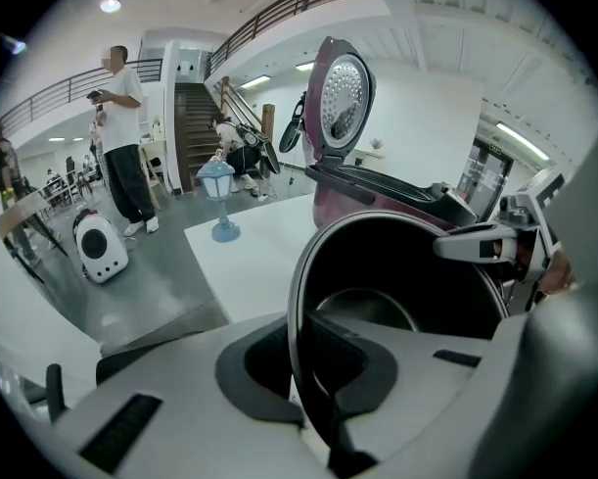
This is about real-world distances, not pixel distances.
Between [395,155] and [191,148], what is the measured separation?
3.453 m

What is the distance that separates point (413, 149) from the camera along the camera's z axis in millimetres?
1743

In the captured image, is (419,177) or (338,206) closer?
(338,206)

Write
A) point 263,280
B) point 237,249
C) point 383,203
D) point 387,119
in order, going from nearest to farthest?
point 383,203
point 263,280
point 237,249
point 387,119

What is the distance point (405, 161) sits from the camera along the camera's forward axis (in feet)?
6.233

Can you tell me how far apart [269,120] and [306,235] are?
2.578 metres

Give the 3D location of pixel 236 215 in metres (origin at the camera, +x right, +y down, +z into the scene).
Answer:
(-0.198, -0.078, 0.444)

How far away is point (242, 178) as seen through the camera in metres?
2.305

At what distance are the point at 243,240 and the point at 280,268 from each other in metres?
0.128

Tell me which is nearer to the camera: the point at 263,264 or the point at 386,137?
the point at 263,264

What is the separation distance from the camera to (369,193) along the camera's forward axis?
0.725 feet

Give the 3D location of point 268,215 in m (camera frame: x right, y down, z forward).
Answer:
(-0.098, -0.079, 0.466)

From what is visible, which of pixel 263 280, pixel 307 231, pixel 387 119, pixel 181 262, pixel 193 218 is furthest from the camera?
pixel 387 119

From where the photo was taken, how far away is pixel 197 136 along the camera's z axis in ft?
6.970

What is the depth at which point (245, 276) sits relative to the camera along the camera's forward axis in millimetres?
267

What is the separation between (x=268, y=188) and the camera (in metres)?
2.141

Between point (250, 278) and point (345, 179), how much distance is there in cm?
25.5

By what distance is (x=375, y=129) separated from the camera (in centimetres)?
200.2

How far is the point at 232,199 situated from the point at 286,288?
5.985 ft

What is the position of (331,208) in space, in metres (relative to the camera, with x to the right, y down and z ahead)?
(0.067, -0.065, 0.297)

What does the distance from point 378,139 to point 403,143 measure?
43.0cm

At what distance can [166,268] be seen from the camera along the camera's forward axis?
2.699 ft

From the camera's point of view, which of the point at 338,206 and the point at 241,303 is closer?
the point at 241,303
